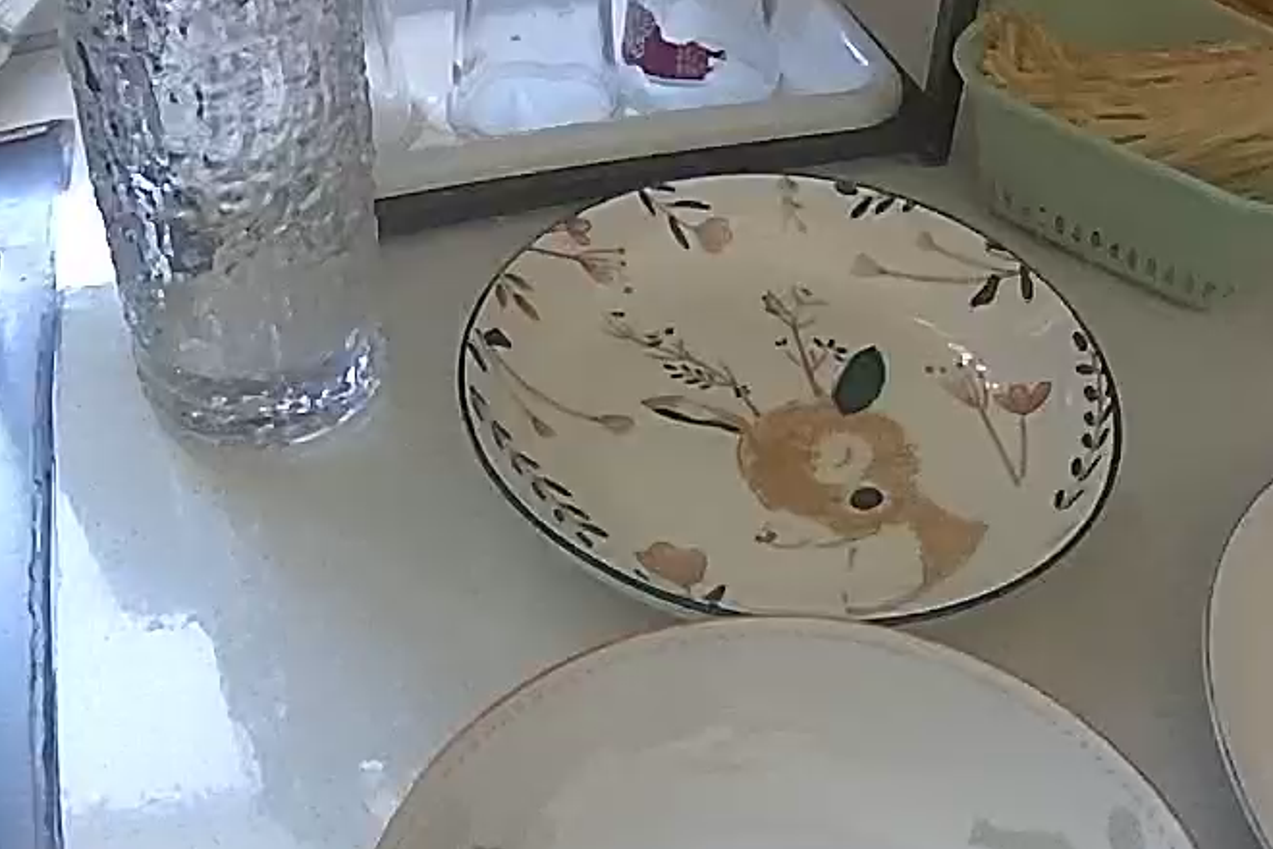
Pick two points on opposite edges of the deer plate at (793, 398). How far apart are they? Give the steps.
True span ≈ 18.6 cm
Edges: (458, 385), (1123, 410)
Span in the image = √((1123 - 458)² + (410 - 385)²) = 665 px
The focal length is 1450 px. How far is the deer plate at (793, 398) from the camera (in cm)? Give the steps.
Depth = focal length × true span / span in the image = 1450 × 18.6 / 665 = 40.6 cm
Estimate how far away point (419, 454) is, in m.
0.41
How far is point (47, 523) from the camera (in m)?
0.38
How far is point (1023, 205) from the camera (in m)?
0.47
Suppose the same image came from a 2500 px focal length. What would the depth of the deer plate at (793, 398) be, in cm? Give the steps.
Depth = focal length × true span / span in the image = 2500 × 18.6 / 665 = 69.9 cm
